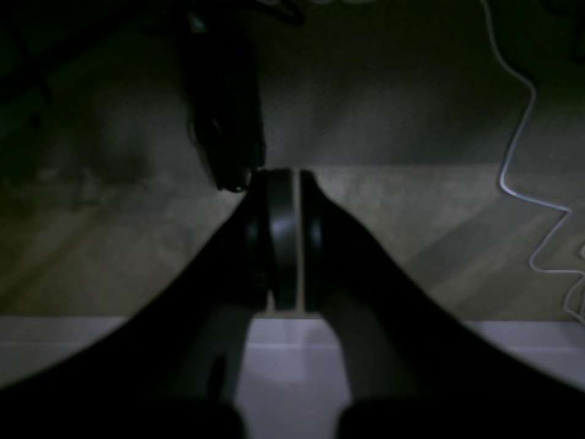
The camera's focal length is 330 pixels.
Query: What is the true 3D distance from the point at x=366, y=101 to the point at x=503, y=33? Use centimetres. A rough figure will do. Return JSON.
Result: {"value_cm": 23}
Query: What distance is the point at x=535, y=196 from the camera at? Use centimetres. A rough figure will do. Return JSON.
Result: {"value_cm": 73}
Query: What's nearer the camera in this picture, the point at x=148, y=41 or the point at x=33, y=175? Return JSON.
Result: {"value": "point at x=148, y=41"}
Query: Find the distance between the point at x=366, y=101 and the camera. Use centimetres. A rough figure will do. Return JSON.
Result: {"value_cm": 58}
